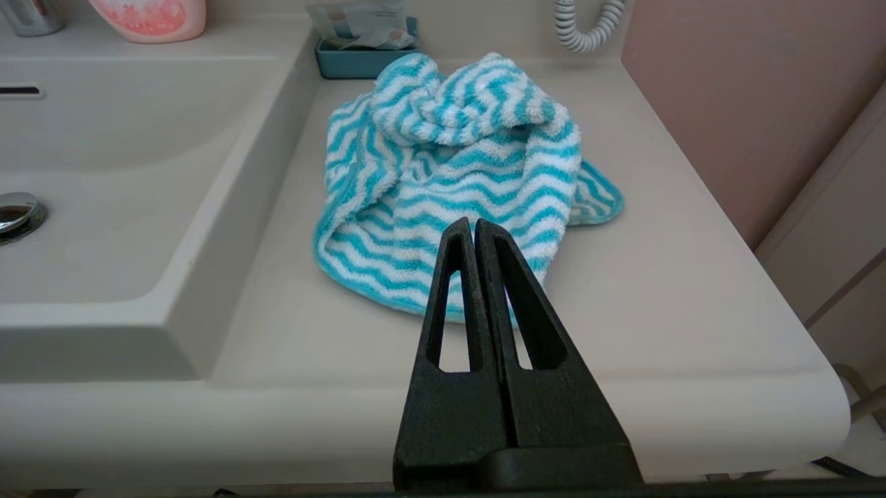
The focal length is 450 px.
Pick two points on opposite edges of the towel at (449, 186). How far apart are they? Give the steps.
True size ≈ 19.1 cm
Endpoints: (336, 281), (553, 100)
Size in the image = sqrt((553 - 336)^2 + (281 - 100)^2) = 283 px
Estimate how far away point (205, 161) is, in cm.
45.9
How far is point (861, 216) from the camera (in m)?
0.54
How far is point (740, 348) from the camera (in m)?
0.27
